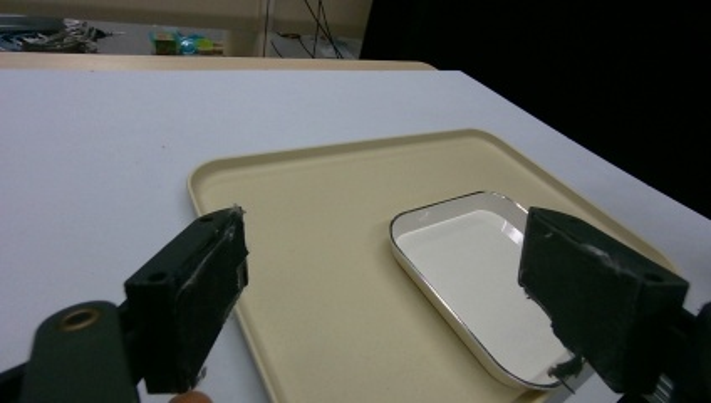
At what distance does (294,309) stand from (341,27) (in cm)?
160.9

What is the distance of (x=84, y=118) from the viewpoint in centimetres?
33.3

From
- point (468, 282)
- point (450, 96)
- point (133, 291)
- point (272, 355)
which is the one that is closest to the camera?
point (133, 291)

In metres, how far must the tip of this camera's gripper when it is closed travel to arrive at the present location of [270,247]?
0.169

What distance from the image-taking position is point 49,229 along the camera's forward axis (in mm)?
237

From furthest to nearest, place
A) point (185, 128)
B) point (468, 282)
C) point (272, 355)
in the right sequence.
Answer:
point (185, 128), point (468, 282), point (272, 355)

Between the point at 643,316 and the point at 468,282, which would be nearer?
the point at 643,316

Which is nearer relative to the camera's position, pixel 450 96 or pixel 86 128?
pixel 86 128

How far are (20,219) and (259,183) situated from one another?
15.9 centimetres

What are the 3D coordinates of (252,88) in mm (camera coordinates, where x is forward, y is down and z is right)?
(464, -145, -132)

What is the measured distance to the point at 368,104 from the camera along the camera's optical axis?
507mm

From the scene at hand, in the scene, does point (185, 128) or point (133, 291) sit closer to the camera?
point (133, 291)

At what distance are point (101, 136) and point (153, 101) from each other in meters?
0.080

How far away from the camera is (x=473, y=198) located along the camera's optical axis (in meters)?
0.363

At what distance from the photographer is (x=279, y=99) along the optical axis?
17.92 inches

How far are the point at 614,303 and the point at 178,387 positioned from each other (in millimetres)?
82

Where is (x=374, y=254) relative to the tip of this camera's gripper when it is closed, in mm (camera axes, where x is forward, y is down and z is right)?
(170, 33, 5)

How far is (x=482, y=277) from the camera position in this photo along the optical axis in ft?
0.967

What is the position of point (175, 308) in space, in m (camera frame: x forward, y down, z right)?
(0.062, 0.018, -0.031)

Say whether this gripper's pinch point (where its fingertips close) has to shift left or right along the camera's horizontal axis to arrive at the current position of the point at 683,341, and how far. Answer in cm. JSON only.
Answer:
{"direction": "right", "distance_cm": 4.5}

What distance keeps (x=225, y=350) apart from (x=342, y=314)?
0.074m

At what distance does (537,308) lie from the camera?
11.15 inches

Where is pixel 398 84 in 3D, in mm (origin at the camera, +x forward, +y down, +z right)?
(597, -192, 70)

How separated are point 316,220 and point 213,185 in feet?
0.292

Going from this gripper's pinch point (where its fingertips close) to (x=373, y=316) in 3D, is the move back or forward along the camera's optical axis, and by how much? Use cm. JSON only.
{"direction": "forward", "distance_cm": 12.7}

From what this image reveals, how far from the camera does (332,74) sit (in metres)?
0.564

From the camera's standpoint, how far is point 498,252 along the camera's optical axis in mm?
326
